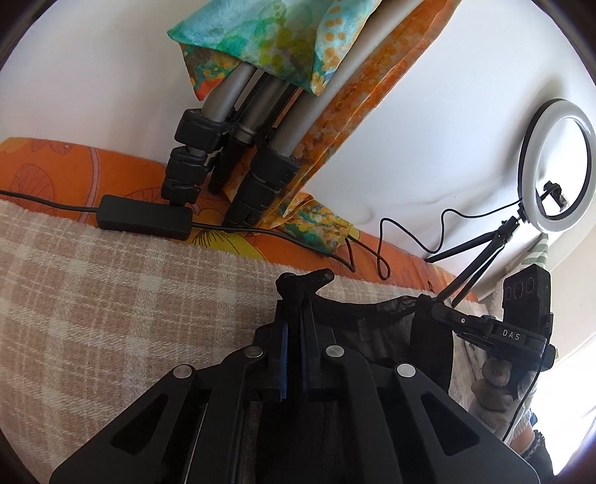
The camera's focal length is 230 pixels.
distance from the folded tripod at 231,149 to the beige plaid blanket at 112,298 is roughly 12cm
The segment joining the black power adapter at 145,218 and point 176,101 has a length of 9cm.
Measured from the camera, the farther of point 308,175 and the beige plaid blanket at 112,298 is point 308,175.
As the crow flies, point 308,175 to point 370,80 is 7cm.
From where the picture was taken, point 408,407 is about 5cm away.
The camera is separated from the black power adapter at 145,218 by 11cm.
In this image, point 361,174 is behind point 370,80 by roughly 9cm.
